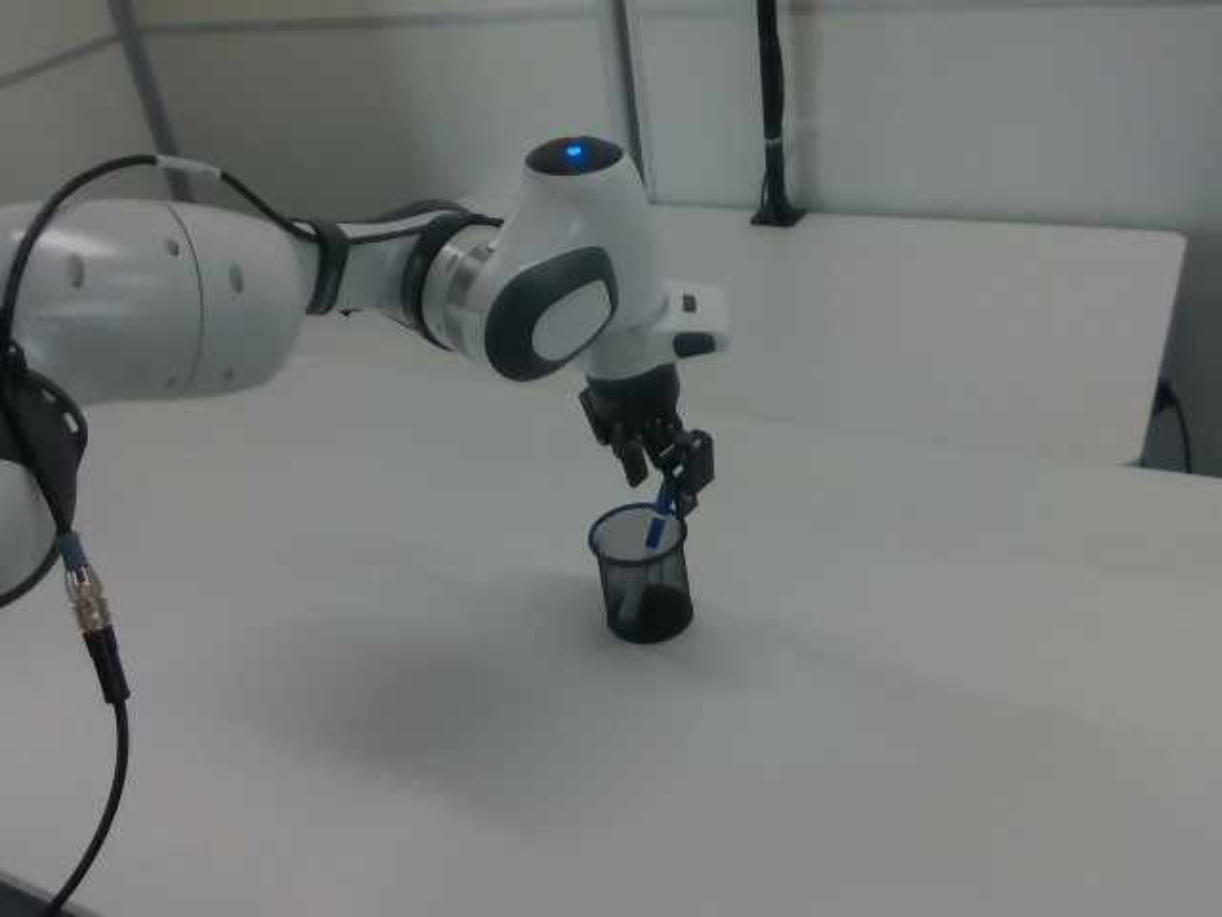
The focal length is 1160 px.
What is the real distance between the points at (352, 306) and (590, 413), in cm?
27.1
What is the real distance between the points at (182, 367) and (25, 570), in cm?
13.7
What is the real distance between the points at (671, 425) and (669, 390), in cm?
3.4
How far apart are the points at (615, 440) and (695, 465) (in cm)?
9.1
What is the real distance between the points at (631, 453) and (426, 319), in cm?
28.1
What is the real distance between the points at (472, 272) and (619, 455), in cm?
29.6
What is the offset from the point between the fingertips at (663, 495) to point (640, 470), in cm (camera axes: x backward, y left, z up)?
-1.4, 2.1, 2.2
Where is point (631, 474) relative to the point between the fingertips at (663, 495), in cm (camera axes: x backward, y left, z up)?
-0.6, 2.9, 1.9
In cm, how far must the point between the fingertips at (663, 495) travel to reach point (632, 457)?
4.5
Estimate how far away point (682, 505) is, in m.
1.021
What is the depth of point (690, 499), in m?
1.013
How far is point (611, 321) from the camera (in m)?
0.866
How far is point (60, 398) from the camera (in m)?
0.557
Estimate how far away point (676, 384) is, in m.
0.952
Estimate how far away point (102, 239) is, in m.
0.583
